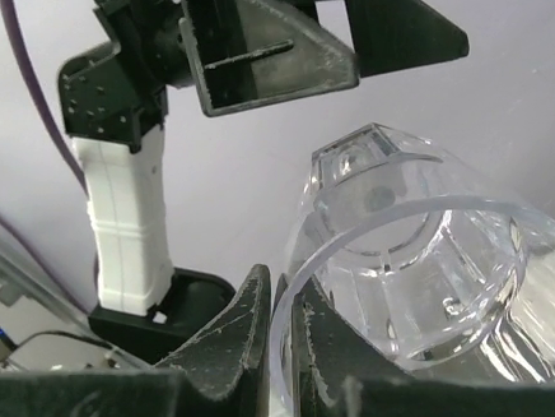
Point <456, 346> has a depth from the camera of 17 cm.
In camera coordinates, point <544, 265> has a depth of 14 cm.
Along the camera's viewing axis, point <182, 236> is 84 cm out.
